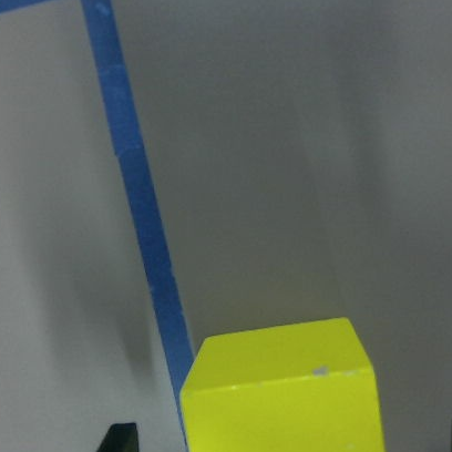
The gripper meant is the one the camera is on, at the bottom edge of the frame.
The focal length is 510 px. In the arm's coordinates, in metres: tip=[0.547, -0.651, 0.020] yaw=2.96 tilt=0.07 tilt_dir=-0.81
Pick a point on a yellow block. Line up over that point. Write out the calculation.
Yellow block: at (281, 424)
Going straight down, the gripper lands at: (292, 432)
Gap right in the picture ≈ -0.003 m
Gap up in the picture ≈ 0.014 m
Picture right, in the arm's axes = (cos(yaw), sin(yaw)) = (cos(2.96), sin(2.96)) = (-0.984, 0.181)
Picture up, in the arm's axes = (-sin(yaw), cos(yaw)) = (-0.181, -0.984)
Move = gap right × picture right + gap up × picture up = -0.003 × (-0.984, 0.181) + 0.014 × (-0.181, -0.984) = (0.000, -0.014) m
New position = tip + move = (0.547, -0.651) + (0.000, -0.014) = (0.547, -0.665) m
Length of the move = √(0.000² + (-0.014)²) = 0.014 m
Lined up already (within 0.02 m)? 0.014 < 0.02, so yes
